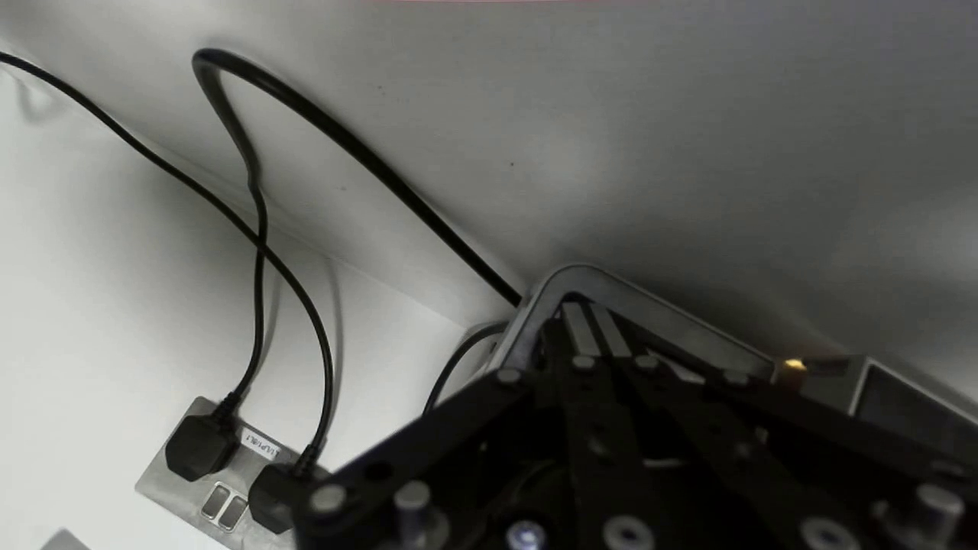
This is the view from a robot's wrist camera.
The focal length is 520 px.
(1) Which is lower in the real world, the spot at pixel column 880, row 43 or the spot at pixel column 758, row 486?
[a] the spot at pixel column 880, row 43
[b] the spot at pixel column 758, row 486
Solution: [a] the spot at pixel column 880, row 43
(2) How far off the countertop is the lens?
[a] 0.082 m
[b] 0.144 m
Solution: [a] 0.082 m
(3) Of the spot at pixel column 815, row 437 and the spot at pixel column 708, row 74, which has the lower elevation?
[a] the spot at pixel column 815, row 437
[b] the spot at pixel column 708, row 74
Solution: [b] the spot at pixel column 708, row 74
